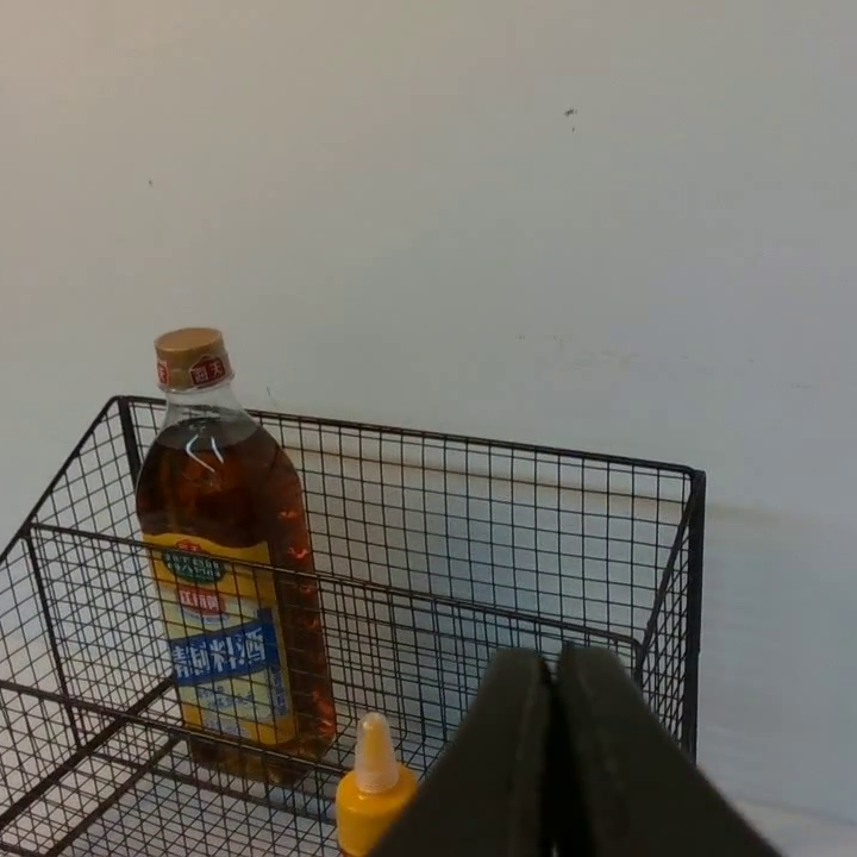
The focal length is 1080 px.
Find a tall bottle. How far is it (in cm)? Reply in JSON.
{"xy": [218, 483], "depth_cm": 54.2}
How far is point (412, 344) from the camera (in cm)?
61.8
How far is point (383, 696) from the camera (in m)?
0.734
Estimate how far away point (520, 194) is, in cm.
55.3
